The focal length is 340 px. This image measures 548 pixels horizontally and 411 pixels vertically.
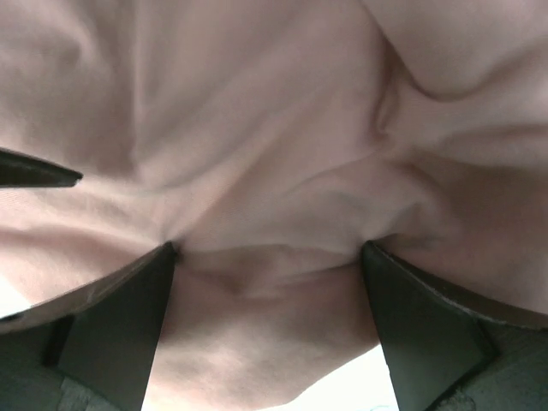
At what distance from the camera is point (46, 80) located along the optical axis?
117 mm

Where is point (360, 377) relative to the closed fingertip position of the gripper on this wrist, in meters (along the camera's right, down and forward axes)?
(0.049, 0.070, 0.027)

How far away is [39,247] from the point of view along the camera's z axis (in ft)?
0.45

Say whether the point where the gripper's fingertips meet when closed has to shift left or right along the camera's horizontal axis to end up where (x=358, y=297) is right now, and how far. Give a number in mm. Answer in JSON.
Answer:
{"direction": "right", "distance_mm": 38}

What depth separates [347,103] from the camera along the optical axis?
10.8cm

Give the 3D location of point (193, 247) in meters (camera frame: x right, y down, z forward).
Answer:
(-0.033, 0.017, 0.137)

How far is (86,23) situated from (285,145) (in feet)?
0.26

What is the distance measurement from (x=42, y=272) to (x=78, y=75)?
8.3cm

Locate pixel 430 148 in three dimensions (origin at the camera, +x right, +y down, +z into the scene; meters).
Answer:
(0.053, -0.019, 0.111)

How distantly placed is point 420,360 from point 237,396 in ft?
0.27

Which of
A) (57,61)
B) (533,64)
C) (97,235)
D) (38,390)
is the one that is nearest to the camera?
(38,390)

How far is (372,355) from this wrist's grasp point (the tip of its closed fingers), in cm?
7.8

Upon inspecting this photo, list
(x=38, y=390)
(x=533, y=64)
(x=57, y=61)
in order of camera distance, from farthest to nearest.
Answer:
(x=57, y=61)
(x=533, y=64)
(x=38, y=390)

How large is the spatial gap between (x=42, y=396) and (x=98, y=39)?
0.11m

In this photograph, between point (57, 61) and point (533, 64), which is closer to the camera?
point (533, 64)

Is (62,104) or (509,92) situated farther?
(62,104)

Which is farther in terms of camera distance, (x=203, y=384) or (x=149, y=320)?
(x=203, y=384)

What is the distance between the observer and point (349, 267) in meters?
0.14

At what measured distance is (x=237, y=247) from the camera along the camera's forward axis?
136mm

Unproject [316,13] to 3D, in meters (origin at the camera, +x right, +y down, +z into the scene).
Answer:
(0.013, -0.058, 0.099)

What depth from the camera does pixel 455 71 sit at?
9.9 centimetres

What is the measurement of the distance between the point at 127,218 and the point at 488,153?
0.13 metres

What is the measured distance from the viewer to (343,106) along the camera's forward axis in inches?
4.28

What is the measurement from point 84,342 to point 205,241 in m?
0.06

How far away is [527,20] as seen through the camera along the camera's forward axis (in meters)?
0.09

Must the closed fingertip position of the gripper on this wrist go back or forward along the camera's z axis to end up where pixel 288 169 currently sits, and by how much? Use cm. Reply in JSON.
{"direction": "back", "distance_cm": 3.0}

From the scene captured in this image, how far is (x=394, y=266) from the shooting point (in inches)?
4.47
